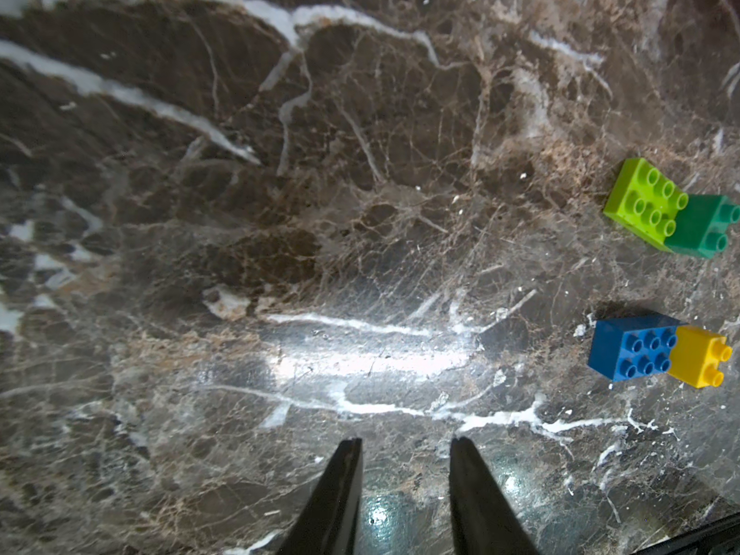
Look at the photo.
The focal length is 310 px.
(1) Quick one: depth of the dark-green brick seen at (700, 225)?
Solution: 7.1 inches
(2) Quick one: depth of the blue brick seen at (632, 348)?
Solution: 7.4 inches
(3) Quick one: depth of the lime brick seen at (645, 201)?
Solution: 7.0 inches
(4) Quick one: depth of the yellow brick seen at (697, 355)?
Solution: 7.6 inches
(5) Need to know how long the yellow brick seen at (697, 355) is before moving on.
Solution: 1.4 inches
